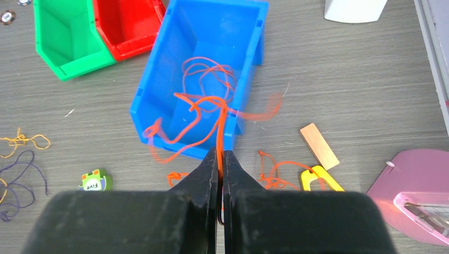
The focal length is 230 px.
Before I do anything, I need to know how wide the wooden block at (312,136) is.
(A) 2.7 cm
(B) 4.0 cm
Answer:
(A) 2.7 cm
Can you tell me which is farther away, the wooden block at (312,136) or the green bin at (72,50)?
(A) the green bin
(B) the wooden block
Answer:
(A) the green bin
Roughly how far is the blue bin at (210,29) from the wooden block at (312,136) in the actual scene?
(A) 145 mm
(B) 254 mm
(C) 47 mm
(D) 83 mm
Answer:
(B) 254 mm
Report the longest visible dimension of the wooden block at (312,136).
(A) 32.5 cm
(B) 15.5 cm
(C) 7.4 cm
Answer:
(C) 7.4 cm
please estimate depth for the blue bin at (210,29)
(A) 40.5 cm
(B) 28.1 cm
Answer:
(A) 40.5 cm
